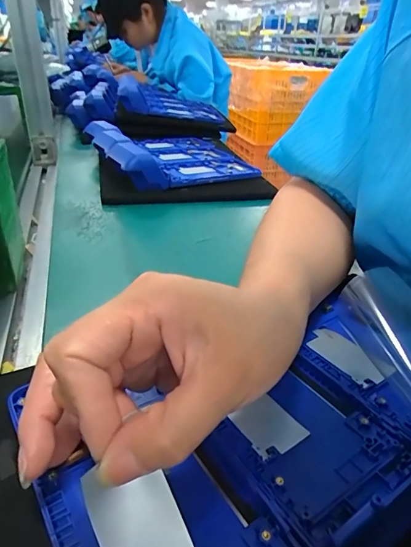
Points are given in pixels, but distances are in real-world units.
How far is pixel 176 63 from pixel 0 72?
0.737m

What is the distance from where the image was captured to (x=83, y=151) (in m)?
0.747

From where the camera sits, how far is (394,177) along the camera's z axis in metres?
0.233

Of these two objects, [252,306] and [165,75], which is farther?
[165,75]

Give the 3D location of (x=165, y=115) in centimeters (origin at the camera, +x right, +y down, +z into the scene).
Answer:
(-8.2, -32.9, 83.0)

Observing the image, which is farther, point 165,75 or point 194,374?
point 165,75

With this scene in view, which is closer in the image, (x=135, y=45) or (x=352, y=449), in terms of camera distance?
(x=352, y=449)

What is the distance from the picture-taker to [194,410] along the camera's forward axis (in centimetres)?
13.9

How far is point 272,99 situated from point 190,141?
60.83 inches

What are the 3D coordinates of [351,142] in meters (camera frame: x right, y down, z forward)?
(0.099, -0.089, 0.272)

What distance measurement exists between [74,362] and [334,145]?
238 mm

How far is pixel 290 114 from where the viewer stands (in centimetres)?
219.5

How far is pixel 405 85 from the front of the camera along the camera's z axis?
0.222 metres

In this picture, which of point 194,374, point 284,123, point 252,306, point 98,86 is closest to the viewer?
point 194,374

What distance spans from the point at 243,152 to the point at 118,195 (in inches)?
74.56

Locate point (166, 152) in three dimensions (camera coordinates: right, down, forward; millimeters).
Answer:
(-68, -210, 696)

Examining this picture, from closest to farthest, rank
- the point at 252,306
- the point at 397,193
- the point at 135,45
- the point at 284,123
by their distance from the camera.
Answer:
the point at 252,306, the point at 397,193, the point at 135,45, the point at 284,123

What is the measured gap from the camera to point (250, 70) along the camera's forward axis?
2.222 metres

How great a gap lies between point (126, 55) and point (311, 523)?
1.800m

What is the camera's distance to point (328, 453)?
0.641 feet

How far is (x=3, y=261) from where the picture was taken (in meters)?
0.312

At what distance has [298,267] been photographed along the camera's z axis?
22.1cm

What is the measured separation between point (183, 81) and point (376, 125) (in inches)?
49.12
